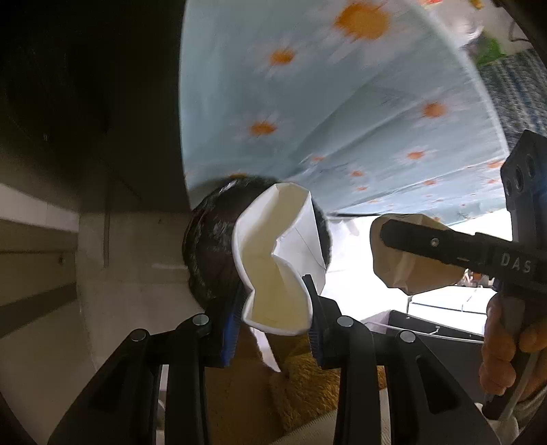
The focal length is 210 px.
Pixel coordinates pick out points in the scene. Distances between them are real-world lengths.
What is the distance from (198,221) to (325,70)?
0.253 meters

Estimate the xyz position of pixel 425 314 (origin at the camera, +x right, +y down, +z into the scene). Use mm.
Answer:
(1047, 592, 1108)

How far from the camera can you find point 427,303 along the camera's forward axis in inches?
45.95

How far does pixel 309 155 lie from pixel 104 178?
84.6 centimetres

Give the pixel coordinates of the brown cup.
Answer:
[410, 274]

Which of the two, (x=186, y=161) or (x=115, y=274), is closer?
(x=186, y=161)

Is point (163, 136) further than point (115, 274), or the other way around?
point (115, 274)

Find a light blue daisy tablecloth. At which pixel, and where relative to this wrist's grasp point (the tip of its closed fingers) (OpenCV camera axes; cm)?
[342,102], offset (5.1, -13.0, 0.3)

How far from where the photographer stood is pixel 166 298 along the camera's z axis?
0.734 meters

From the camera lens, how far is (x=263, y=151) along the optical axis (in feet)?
0.769

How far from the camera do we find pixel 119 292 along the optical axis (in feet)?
2.136

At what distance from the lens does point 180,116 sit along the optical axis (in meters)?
0.132

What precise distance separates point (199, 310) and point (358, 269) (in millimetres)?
856

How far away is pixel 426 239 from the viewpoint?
4.02 inches

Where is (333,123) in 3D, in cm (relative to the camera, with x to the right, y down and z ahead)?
(5.2, -9.4, 16.6)

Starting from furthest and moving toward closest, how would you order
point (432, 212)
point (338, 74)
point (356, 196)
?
point (432, 212) > point (356, 196) > point (338, 74)

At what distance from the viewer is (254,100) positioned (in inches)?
5.23

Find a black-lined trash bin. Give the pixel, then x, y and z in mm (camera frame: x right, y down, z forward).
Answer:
[208, 247], at (-116, 33, 361)

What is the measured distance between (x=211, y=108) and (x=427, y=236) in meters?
0.169

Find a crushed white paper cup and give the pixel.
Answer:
(273, 259)

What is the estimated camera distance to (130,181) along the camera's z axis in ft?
1.117
